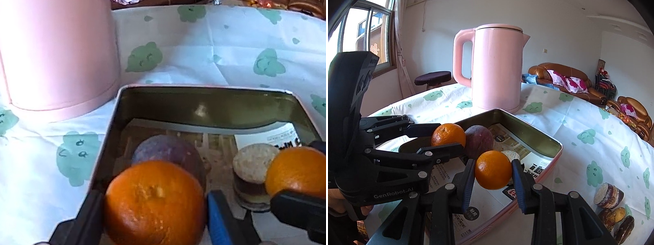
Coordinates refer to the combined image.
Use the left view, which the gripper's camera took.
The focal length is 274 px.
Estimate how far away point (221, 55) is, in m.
0.365
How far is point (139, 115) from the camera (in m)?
0.241
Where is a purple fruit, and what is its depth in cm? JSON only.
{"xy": [169, 151], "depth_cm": 15.1}
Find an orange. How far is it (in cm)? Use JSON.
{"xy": [155, 212], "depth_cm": 10.3}
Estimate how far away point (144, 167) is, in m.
0.117
